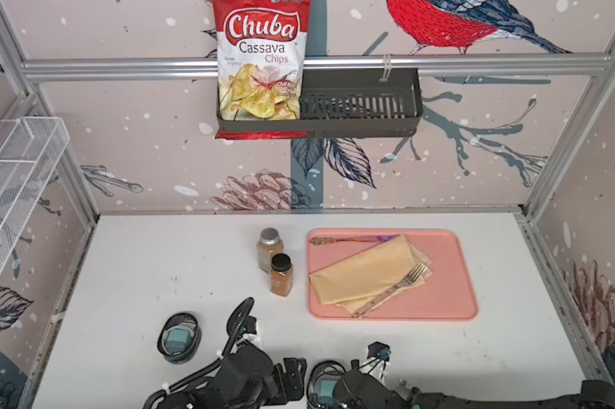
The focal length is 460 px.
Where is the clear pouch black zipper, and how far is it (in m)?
(179, 337), 0.969 m
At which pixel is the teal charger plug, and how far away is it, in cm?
(177, 340), 95.7 cm
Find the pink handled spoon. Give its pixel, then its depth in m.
(322, 241), 1.160 m
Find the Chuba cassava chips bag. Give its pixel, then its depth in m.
(260, 44), 0.839 m
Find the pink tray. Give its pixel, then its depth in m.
(354, 273), 1.092 m
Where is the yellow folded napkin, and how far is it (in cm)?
(356, 273), 109.2 cm
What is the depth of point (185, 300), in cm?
106.8
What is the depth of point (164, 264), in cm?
112.1
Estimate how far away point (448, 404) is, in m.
0.61
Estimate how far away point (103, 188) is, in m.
1.21
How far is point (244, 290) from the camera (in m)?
1.07
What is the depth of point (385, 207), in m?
1.26
